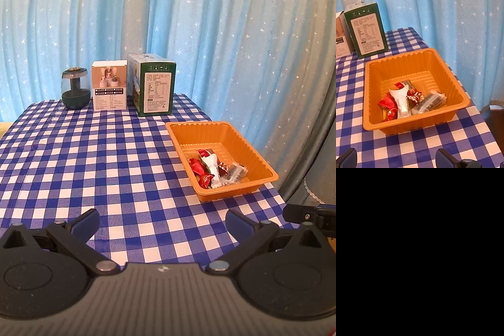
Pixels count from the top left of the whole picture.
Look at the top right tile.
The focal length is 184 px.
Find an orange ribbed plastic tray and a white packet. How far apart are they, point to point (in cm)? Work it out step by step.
Orange ribbed plastic tray: pixel (448, 78), depth ≈ 41.9 cm
White packet: pixel (402, 100), depth ≈ 43.0 cm
Offset in the image plane ≈ 12.1 cm
Depth offset = 43.0 − 41.9 = 1.1 cm
Straight-line distance = √(offset in the image plane² + depth offset²) = √(12.1² + 1.1²) = 12.1 cm
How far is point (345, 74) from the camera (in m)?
0.639
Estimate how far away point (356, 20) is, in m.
0.601
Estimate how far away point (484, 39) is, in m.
0.881
